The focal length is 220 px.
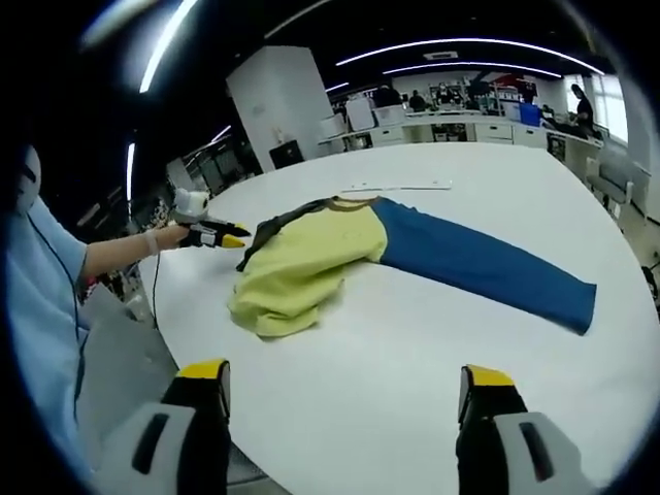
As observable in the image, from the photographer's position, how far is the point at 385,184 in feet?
1.803

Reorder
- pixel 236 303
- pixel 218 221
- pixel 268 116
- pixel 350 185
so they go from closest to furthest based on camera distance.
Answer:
pixel 236 303 < pixel 218 221 < pixel 350 185 < pixel 268 116

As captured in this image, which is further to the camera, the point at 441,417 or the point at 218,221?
the point at 218,221

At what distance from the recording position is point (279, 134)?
7.743ft

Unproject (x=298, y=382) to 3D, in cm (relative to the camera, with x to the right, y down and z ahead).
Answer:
(-4.3, 12.0, 19.6)

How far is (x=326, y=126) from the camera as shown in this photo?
2.269 meters

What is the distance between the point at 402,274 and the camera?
273mm

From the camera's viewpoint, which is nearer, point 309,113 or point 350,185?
point 350,185

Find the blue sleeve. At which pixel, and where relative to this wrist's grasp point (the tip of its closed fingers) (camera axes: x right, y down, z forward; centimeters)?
[474, 263], offset (16.1, -5.6, 11.5)

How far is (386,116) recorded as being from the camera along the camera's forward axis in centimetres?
191.2

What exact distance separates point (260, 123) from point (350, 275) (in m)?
3.135

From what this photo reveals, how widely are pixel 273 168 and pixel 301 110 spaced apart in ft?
3.092

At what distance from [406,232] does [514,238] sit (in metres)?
0.177

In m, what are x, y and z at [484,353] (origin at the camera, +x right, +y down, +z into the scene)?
(0.132, 0.082, 0.157)

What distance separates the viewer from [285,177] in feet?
3.506

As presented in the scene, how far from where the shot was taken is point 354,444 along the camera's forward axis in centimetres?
13.3

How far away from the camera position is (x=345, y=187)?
62.0 centimetres

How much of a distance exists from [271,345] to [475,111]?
5.929 m
